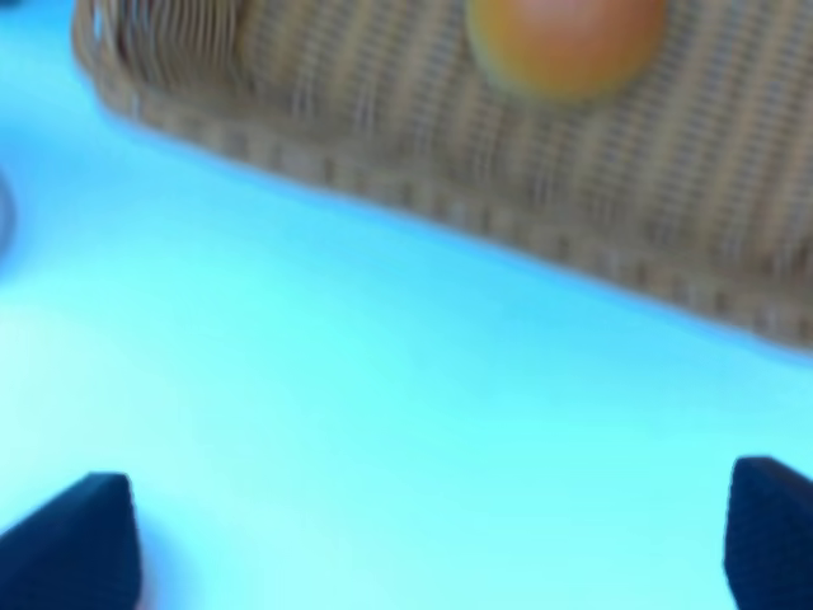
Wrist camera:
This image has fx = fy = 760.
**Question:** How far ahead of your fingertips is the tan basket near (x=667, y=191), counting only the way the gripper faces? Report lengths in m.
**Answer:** 0.188 metres

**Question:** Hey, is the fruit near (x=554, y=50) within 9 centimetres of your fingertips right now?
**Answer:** No

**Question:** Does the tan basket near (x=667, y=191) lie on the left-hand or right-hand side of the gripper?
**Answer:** Right

